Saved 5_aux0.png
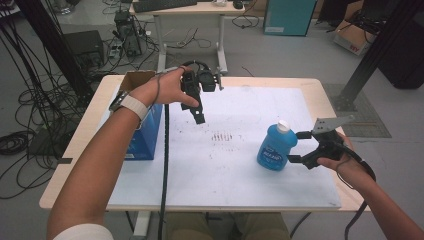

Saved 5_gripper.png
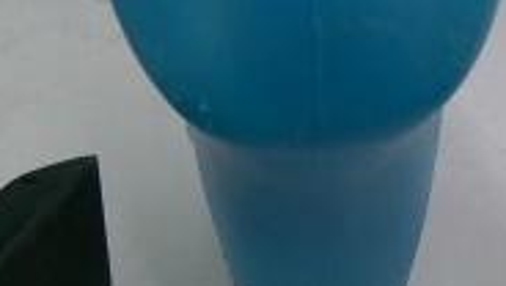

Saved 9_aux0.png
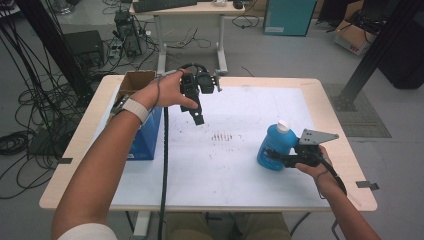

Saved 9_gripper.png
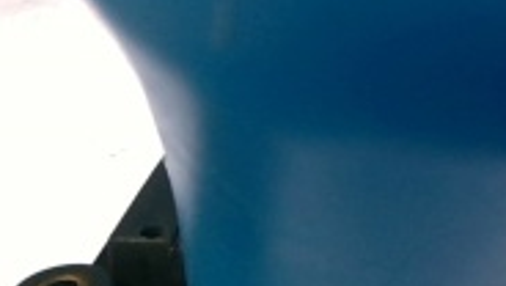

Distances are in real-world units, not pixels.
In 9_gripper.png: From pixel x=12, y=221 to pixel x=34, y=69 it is ten centimetres.
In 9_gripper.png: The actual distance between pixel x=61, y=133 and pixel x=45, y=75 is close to five centimetres.
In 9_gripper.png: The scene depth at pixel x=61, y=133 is twenty-six centimetres.
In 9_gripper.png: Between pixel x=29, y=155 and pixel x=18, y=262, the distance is six centimetres.
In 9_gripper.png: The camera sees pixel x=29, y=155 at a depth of twenty-five centimetres.
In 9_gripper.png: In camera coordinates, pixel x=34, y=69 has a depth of thirty centimetres.
